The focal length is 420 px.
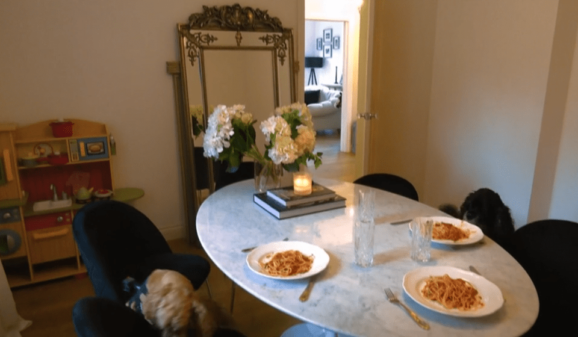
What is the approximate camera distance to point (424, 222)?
1410 mm

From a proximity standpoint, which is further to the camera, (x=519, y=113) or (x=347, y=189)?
(x=519, y=113)

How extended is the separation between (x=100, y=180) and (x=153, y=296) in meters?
2.08

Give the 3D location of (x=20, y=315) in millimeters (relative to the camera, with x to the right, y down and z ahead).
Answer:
(-1543, 843, 2418)

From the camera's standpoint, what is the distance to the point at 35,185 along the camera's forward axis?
2.86m

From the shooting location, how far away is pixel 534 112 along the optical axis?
2719 millimetres

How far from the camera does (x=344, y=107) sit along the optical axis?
21.7 ft

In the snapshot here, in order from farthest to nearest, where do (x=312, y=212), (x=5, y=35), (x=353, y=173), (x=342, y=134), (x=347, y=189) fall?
(x=342, y=134)
(x=353, y=173)
(x=5, y=35)
(x=347, y=189)
(x=312, y=212)

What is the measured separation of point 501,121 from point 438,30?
956mm

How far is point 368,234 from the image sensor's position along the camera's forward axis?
1.38 m

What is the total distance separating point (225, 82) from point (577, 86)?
7.87 ft

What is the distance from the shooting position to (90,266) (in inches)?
61.2

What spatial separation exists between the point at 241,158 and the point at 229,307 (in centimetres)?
101

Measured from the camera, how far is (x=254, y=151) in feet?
6.38

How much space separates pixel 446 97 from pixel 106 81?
8.58 ft

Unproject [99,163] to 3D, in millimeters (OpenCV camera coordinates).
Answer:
(-1371, -33, 3033)

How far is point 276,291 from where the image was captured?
4.07 feet

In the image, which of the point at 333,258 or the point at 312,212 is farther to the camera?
the point at 312,212

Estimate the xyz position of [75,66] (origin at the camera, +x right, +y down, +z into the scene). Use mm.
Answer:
(-1460, -698, 2875)

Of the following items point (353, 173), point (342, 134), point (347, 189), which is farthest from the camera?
point (342, 134)

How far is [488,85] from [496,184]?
0.72m

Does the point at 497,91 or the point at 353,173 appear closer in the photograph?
the point at 497,91

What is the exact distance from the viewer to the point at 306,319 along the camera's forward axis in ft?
3.61
